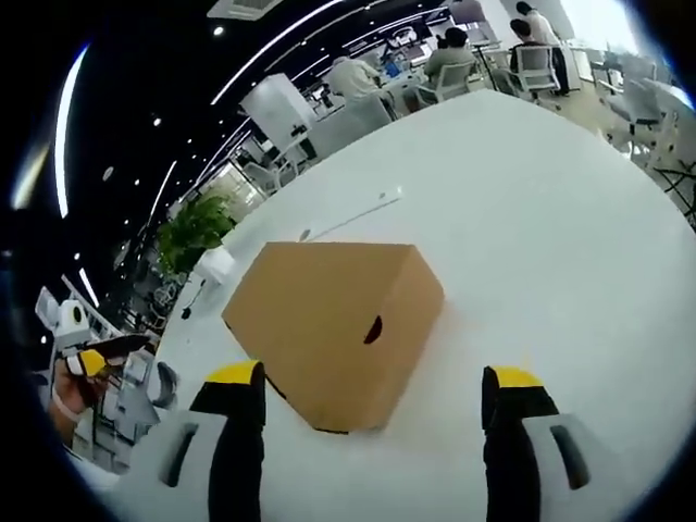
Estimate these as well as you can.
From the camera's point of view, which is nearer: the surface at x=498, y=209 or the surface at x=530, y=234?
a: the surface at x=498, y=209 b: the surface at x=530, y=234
b
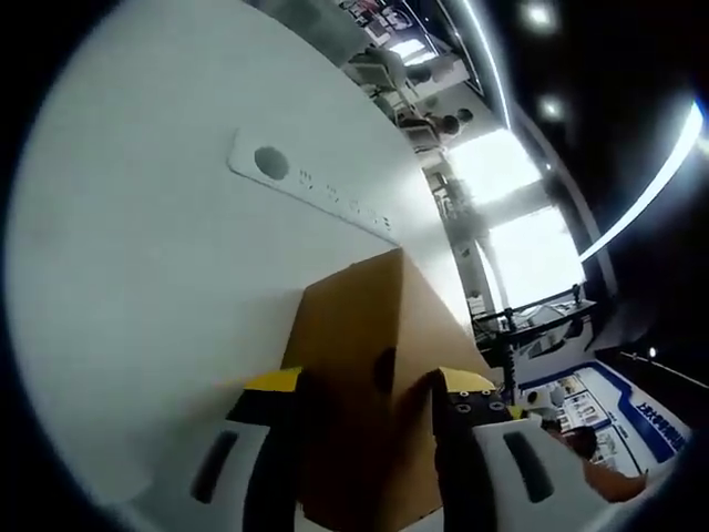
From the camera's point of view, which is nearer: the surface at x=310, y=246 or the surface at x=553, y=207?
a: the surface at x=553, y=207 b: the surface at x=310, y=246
b
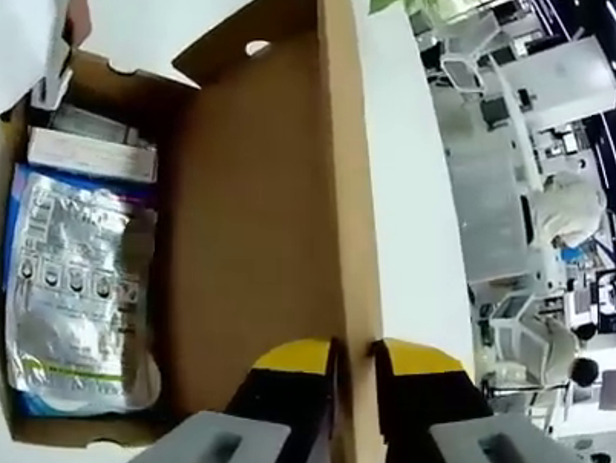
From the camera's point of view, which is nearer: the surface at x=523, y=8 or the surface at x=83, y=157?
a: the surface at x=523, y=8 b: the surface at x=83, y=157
b
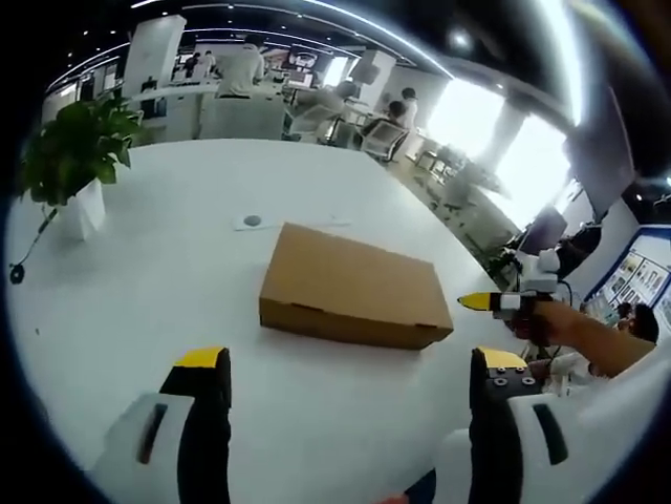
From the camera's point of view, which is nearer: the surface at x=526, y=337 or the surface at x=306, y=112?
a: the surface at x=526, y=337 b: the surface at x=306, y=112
a
